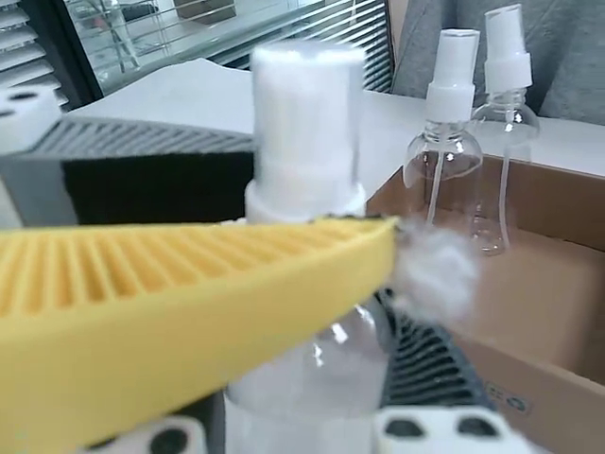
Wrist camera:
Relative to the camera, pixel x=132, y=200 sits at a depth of 99 millimetres.
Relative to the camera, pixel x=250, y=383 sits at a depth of 105 millimetres.
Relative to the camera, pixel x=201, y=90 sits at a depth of 666 millimetres.
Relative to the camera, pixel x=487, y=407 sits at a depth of 81 millimetres.
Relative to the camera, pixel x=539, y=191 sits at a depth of 285 millimetres.
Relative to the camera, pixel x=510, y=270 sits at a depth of 285 millimetres.
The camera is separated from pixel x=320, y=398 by 104 millimetres.
